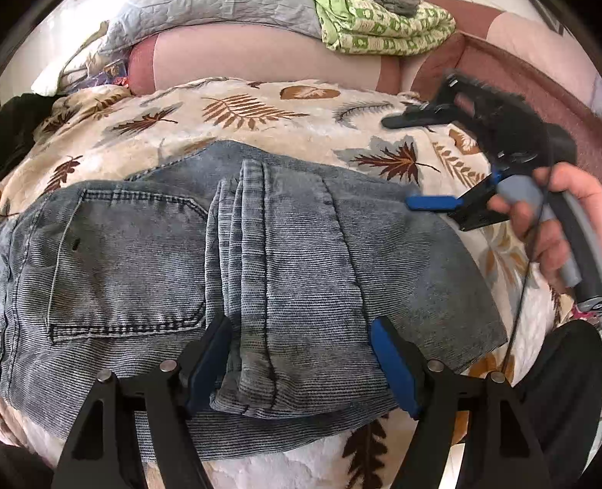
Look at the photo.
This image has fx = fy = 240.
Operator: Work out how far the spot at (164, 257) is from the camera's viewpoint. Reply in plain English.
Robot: Around 12.4cm.
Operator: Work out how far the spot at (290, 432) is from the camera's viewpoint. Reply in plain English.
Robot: Around 8.1cm.
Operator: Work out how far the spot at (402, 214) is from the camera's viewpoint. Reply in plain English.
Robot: Around 17.7cm.
